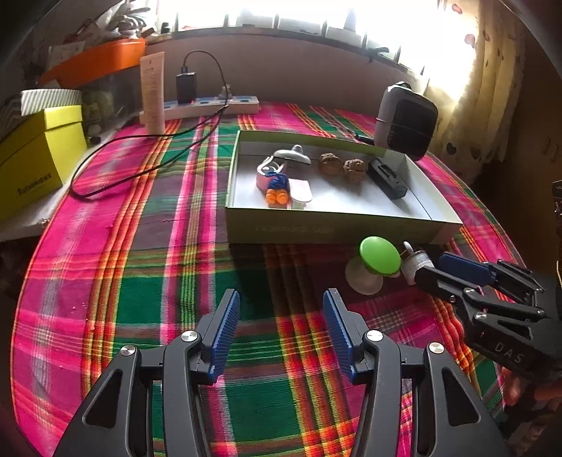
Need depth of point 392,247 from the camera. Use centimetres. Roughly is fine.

14 cm

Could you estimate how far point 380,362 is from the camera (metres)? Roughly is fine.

0.06 m

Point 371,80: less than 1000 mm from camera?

yes

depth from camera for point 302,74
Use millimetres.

484 mm

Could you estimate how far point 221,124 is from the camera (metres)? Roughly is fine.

0.33 m

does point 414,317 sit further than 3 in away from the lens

yes

